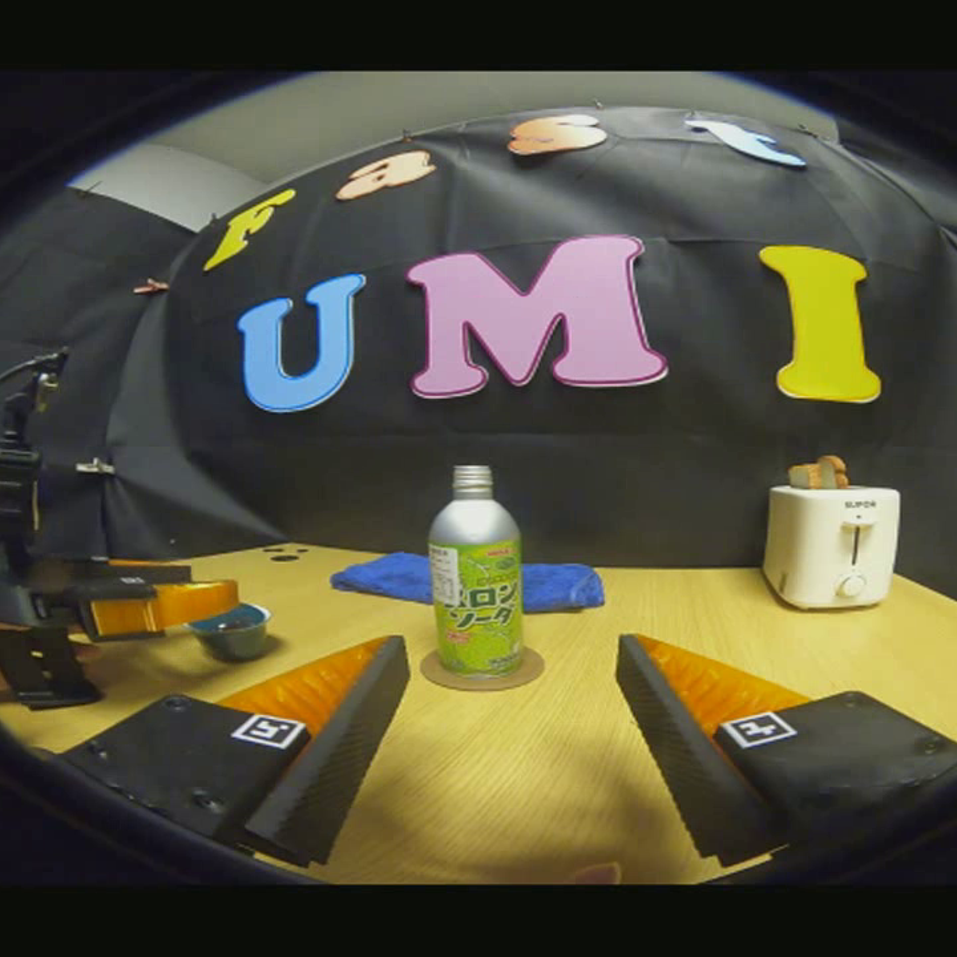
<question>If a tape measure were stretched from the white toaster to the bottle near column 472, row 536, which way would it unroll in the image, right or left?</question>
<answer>left</answer>
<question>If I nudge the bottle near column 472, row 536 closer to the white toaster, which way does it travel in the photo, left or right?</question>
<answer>right</answer>
